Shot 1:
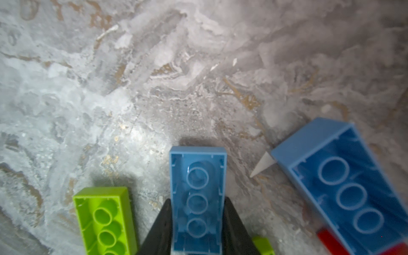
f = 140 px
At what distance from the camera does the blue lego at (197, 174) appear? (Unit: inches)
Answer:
3.4 inches
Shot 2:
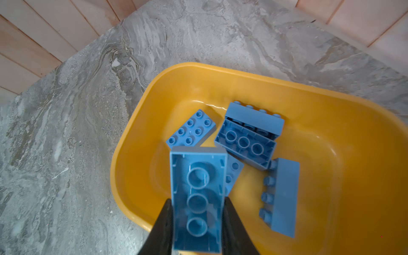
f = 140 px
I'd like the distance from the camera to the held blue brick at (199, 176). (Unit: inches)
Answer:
3.2 inches
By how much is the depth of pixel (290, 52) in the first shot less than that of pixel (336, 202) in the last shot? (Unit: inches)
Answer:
2.7 inches
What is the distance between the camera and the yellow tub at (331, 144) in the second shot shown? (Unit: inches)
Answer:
6.4 inches
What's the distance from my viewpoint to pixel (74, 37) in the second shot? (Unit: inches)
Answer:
14.1 inches
